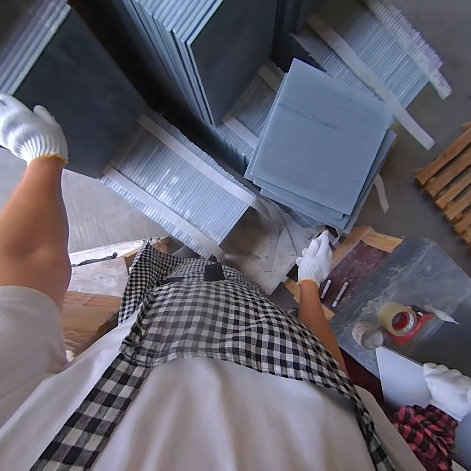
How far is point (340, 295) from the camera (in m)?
1.026
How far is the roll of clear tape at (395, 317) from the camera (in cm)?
70.0
